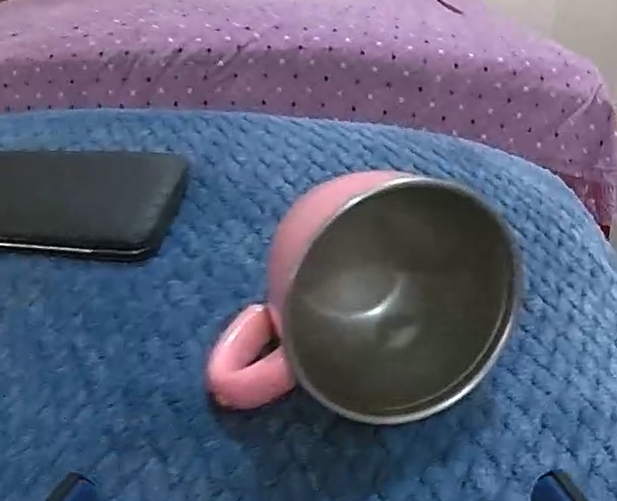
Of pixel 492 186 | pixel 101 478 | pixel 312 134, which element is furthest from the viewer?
pixel 312 134

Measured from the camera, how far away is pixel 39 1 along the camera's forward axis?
1.39 meters

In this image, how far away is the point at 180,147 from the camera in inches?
12.33

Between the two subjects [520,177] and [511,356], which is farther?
[520,177]

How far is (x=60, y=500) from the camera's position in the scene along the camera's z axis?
86 millimetres

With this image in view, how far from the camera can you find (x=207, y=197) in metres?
0.28

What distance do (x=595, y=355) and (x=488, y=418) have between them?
0.07 m

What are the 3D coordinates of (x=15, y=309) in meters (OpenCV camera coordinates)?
(-0.128, 0.022, 0.205)

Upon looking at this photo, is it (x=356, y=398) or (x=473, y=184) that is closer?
(x=356, y=398)

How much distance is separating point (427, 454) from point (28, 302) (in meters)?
0.17

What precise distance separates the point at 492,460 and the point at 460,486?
15 mm

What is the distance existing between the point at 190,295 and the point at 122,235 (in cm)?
4.6

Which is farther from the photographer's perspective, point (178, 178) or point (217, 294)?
point (178, 178)

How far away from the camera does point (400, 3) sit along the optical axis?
1.23 meters

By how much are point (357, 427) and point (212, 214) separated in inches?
5.70

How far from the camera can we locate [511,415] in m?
0.17

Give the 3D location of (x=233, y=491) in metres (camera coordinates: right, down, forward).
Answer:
(-0.022, 0.071, 0.144)

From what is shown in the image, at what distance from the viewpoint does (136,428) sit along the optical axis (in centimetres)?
16.1

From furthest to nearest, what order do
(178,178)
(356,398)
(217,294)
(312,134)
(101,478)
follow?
(312,134)
(178,178)
(217,294)
(356,398)
(101,478)

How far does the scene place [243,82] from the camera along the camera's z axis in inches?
33.19

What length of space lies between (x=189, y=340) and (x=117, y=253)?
64 mm

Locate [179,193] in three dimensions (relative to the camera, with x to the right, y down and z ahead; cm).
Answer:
(-6.6, -3.0, 26.6)

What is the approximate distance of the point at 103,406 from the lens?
168 mm
